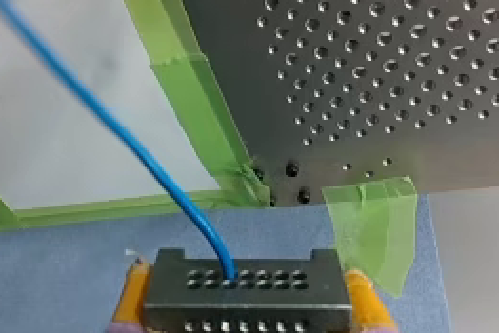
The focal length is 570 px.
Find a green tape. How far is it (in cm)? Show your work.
Location: (370, 208)
Endpoints: (368, 184), (382, 289)
Size in the image = √((382 − 368)² + (289 − 184)²) = 106 px
Actual size ≈ 8.3 cm
Distance from the camera = focal length × actual size ÷ size in the image = 570 × 8.3 ÷ 106 = 44.6 cm
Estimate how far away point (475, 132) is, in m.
0.390
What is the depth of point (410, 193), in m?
0.443
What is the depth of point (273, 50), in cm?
38.2
